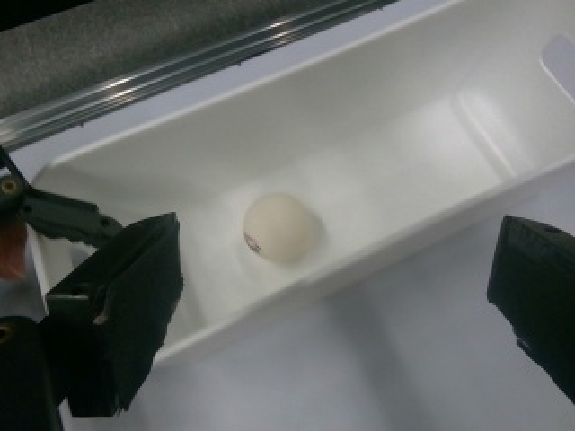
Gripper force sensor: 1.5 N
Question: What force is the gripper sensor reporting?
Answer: The gripper force sensor reads 1.5 N.

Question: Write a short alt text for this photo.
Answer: Pale ball in a white bin

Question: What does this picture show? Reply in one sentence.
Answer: A pale ball with a small dark marking sits in a long white bin on a light surface, with dark gripper fingers at the sides of the view.

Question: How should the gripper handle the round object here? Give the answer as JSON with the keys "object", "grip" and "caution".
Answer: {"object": "pale ball", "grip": "close the fingers gently on opposite sides, around its middle", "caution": "it may roll if nudged, and the fingers should clear the bin walls"}

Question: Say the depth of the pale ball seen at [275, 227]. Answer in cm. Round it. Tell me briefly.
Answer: Roughly 25 centimetres from the viewpoint.

